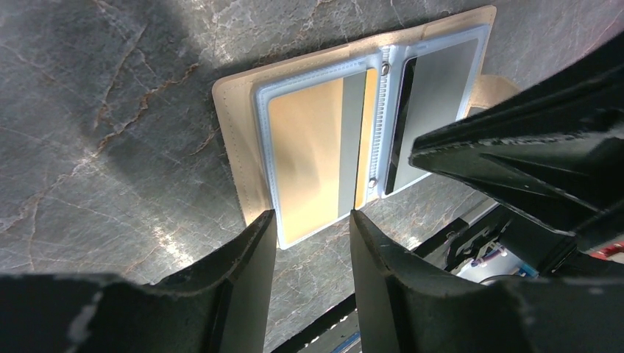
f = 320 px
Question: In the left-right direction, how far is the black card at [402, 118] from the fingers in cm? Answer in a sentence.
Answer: To line the gripper up with the black card at [402, 118], it needs to move 4.8 centimeters right.

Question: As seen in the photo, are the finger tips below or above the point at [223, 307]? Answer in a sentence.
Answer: The finger tips appear above the point at [223, 307] in the photo.

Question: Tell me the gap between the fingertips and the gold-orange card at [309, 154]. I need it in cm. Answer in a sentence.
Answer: Measured from the fingertips, the gold-orange card at [309, 154] is 2.9 centimeters away.

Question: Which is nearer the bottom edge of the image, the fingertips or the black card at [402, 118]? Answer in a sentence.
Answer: The fingertips are closer to the bottom edge than the black card at [402, 118].

